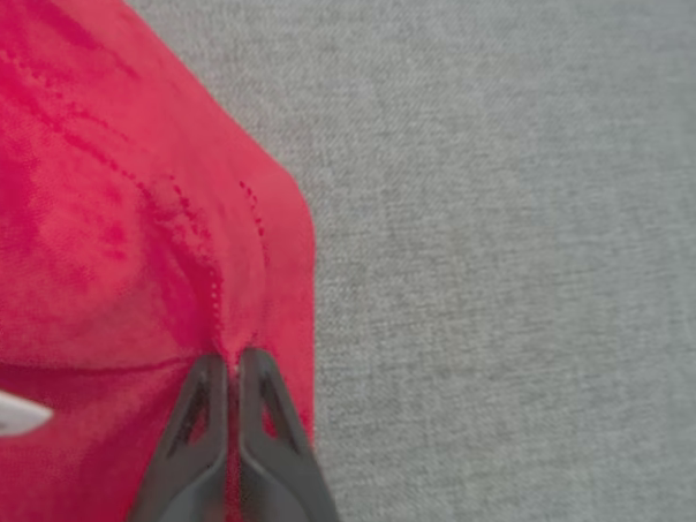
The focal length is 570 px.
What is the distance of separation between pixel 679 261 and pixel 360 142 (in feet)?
0.23

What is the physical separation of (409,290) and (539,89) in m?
0.05

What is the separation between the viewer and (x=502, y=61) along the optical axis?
12.9 cm

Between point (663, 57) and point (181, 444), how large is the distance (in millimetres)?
132

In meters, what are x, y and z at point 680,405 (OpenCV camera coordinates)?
(0.065, 0.029, 0.127)

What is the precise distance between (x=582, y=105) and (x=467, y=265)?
0.147 feet

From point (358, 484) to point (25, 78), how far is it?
93 millimetres

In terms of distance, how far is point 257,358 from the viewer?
0.09 metres

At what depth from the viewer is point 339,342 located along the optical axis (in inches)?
4.18

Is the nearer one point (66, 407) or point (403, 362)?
point (66, 407)

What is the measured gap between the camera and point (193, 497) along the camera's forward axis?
0.07 metres

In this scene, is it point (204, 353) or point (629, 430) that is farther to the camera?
point (629, 430)

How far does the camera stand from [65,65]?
0.301 feet

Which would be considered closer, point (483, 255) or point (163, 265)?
point (163, 265)

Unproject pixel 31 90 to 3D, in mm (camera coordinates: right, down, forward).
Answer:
(-54, -30, 91)

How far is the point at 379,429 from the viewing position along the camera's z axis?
106mm

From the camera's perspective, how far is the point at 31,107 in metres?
0.09

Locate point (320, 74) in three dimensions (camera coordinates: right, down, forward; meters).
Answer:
(-0.006, -0.037, 0.116)

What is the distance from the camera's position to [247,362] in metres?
0.09

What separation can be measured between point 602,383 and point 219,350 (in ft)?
0.25

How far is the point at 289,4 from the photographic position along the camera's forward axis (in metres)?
0.12
